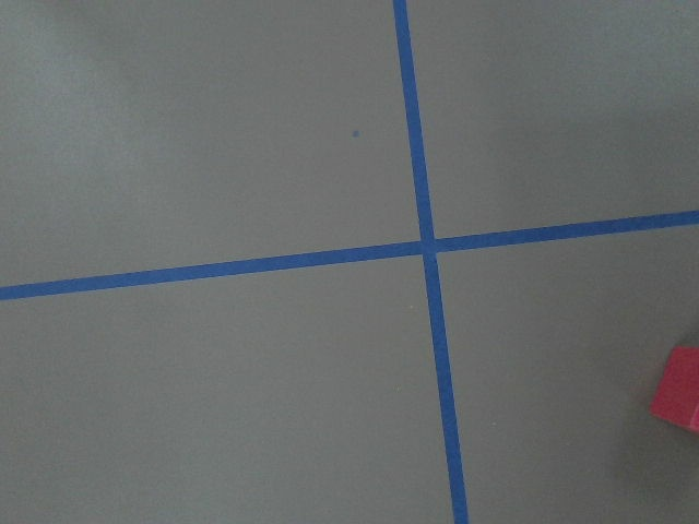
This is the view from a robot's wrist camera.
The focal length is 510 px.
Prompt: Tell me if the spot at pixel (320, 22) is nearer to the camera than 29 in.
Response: yes

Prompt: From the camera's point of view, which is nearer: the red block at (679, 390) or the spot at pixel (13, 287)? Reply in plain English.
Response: The red block at (679, 390), it seems.

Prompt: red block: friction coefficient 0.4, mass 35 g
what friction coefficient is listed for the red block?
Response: The red block's friction coefficient is listed as 0.4.

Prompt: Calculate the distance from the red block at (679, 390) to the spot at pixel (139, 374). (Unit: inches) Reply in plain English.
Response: That's roughly 14.8 in.

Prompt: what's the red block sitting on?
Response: the grey surface

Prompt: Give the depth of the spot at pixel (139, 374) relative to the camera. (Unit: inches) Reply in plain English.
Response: The depth is 14.8 in.

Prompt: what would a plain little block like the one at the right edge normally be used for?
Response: stacking or building

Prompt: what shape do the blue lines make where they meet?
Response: a cross

